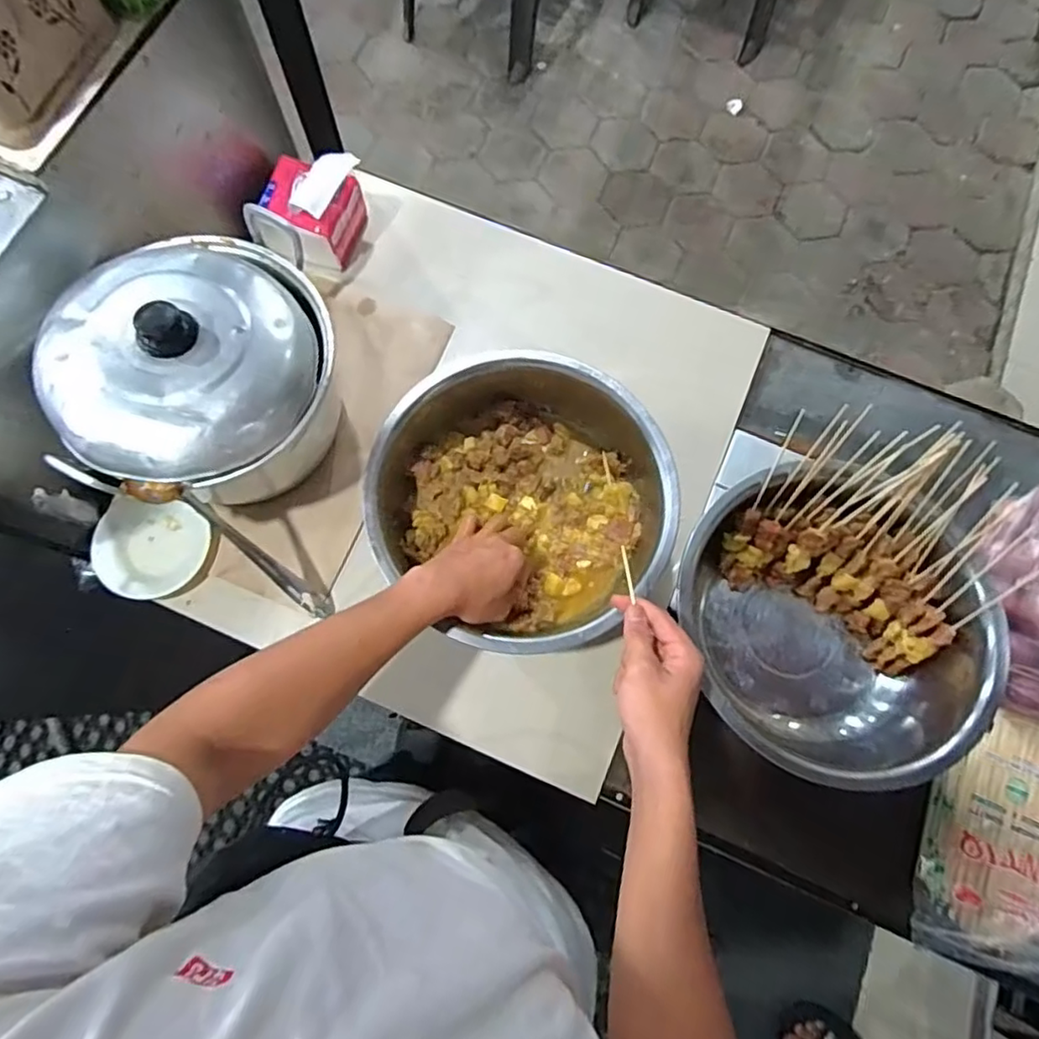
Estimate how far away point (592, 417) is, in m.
0.60
